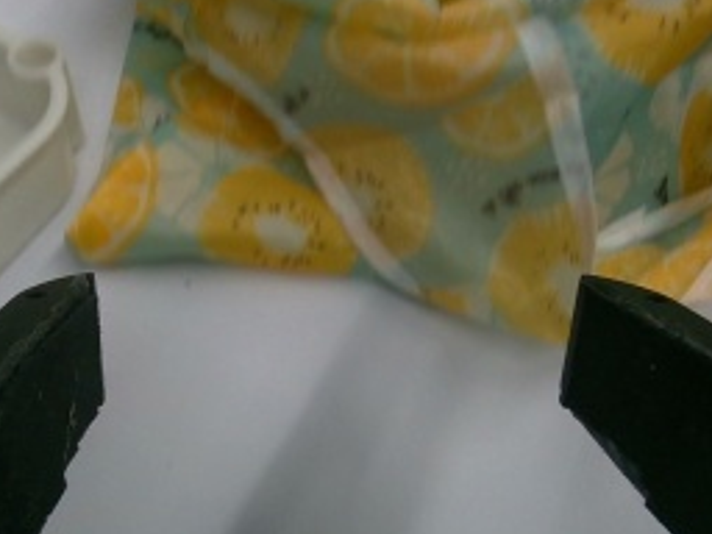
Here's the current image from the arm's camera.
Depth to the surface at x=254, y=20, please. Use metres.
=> 0.168 metres
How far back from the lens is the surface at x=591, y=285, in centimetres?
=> 9.2 centimetres
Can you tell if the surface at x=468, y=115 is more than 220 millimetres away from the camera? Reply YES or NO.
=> NO
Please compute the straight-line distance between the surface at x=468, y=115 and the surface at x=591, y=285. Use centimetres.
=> 7.6 centimetres
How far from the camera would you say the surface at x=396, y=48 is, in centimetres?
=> 15.0 centimetres
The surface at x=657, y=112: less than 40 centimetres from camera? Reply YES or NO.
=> YES
